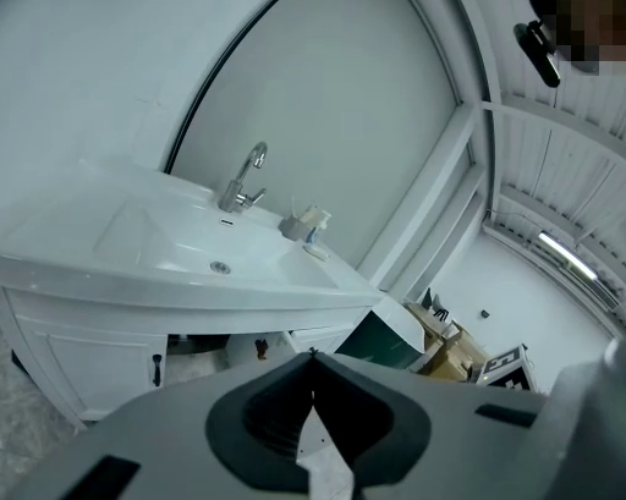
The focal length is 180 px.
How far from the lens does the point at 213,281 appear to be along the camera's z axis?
0.24 meters

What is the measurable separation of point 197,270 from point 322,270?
0.40m

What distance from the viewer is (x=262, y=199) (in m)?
0.87

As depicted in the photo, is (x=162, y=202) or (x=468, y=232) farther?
(x=468, y=232)

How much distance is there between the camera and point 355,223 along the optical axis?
1.34m

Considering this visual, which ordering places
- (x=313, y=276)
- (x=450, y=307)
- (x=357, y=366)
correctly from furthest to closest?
(x=450, y=307), (x=313, y=276), (x=357, y=366)

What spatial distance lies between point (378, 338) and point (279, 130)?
1077mm

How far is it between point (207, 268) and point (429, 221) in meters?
2.36

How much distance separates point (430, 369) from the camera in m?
1.53

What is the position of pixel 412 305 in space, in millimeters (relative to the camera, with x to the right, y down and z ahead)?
(1213, 652, 2022)

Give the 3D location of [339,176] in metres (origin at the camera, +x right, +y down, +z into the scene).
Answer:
(0.154, -0.432, 1.046)

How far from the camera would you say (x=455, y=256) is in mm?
2623

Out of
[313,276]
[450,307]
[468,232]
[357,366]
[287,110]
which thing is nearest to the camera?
[357,366]

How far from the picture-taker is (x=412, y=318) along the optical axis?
5.355ft

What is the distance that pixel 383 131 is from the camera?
103.4 cm

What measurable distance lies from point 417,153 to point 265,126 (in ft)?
4.06

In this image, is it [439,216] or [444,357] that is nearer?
[444,357]

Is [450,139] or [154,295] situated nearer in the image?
[154,295]

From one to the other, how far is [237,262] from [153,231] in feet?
0.94

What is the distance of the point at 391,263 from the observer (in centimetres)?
162.8

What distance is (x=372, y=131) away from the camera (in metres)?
1.00

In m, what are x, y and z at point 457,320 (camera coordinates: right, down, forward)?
(2.758, 1.293, 2.828)

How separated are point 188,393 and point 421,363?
2.98 metres
